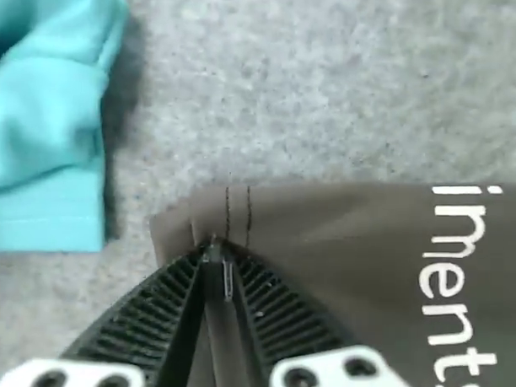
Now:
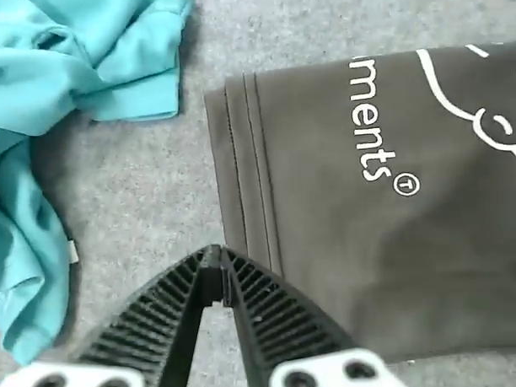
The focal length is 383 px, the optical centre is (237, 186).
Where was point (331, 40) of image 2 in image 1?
[403, 124]
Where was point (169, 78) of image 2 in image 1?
[84, 178]
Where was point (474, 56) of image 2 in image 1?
out of view
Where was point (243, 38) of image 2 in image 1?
[231, 101]
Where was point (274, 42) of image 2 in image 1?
[292, 116]
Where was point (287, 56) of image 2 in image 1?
[314, 148]
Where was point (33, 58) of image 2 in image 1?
out of view
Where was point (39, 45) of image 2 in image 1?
out of view
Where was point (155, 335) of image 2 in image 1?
on the gripper
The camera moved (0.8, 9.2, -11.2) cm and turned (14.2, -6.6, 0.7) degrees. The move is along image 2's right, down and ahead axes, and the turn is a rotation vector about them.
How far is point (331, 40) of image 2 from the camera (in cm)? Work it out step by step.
In image 1: (403, 124)
Lens distortion: small
Corrected for the turn = (403, 124) rotated by (-14.2, 6.6, -0.7) degrees = (456, 216)
Disparity in y = 216 - 40 = 176 px
Pixels from centre = 216 - 186 = 30 px
Depth = (focal length * move down - pixels from centre * move ahead) / disparity = (383 * 9.2 - 30 * (-11.2)) / 176 = (3523.6 - (-336)) / 176 = 3859.6 / 176 = 21.9 cm
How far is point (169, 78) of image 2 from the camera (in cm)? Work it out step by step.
In image 1: (84, 178)
Lens distortion: small
Corrected for the turn = (84, 178) rotated by (-14.2, 6.6, -0.7) degrees = (131, 275)
Disparity in y = 275 - 78 = 197 px
Pixels from centre = 275 - 186 = 89 px
Depth = (focal length * move down - pixels from centre * move ahead) / disparity = (383 * 9.2 - 89 * (-11.2)) / 197 = (3523.6 - (-996.8)) / 197 = 4520.4 / 197 = 22.9 cm
